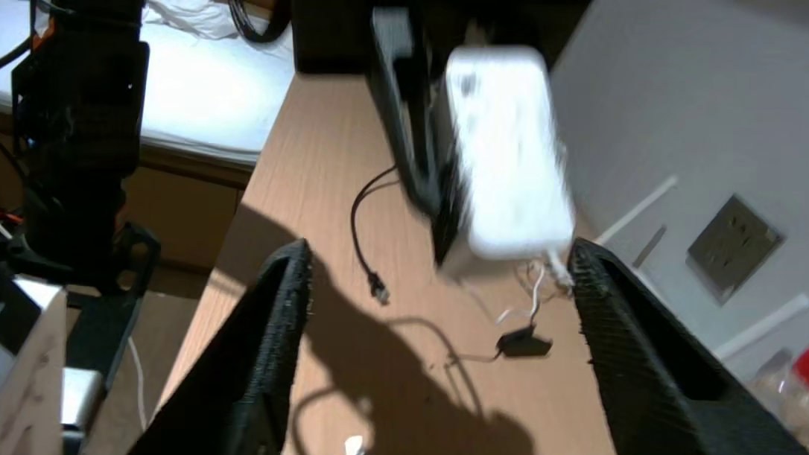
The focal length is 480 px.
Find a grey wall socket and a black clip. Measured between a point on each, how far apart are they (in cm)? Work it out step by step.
Grey wall socket: at (735, 246), depth: about 60.3 cm
Black clip: at (524, 343), depth: about 55.5 cm
Difference across the image: about 30.4 cm
Depth difference = 60.3 - 55.5 = 4.8 cm
Distance = sqrt(difference across the image^2 + depth difference^2) = sqrt(30.4^2 + 4.8^2) = 30.8 cm
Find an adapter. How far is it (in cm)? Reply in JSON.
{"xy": [512, 157], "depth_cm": 12.5}
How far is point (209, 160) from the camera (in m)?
1.342
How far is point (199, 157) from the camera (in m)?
1.332
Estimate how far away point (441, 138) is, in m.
0.135
